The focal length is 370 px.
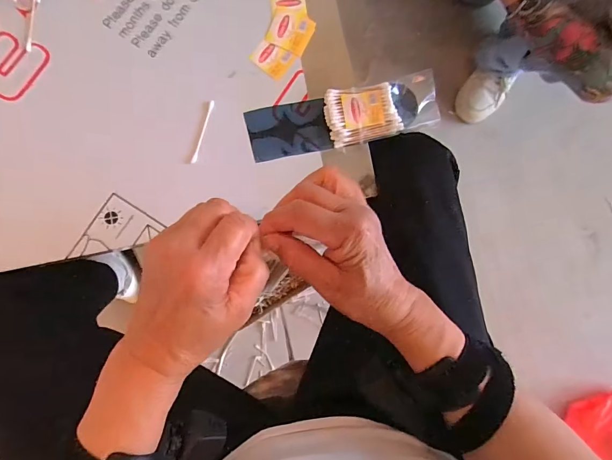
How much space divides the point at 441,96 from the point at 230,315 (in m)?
0.92

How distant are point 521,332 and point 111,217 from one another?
1.08 meters

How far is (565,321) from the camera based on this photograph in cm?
102.0

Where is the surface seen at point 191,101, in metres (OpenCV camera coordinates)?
(-0.128, -0.144, 0.415)

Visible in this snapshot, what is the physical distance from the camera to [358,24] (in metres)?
0.98

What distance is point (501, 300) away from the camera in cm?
110.2

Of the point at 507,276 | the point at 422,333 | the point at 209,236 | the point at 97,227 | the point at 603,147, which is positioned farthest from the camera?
the point at 507,276

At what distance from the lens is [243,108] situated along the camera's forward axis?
0.42 m

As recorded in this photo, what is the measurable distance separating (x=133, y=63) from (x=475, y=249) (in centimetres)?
106.9

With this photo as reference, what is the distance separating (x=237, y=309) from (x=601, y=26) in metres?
0.62

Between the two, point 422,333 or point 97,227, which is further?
point 97,227

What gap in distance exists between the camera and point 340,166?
1.405 ft

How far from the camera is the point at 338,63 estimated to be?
1.411 feet

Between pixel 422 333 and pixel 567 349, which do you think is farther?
pixel 567 349

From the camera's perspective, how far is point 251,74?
1.387 ft

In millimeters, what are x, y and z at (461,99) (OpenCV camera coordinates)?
(390, -325, 925)

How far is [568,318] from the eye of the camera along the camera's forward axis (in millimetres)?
1015

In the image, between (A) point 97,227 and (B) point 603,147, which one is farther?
(B) point 603,147

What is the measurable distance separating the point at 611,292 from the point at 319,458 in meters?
1.36

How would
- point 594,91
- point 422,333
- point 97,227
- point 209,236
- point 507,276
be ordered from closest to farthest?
point 209,236 < point 422,333 < point 97,227 < point 594,91 < point 507,276

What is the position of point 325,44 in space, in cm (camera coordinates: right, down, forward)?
(2.3, -21.7, 43.4)

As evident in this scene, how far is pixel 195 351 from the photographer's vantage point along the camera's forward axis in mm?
233

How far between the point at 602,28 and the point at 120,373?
700mm
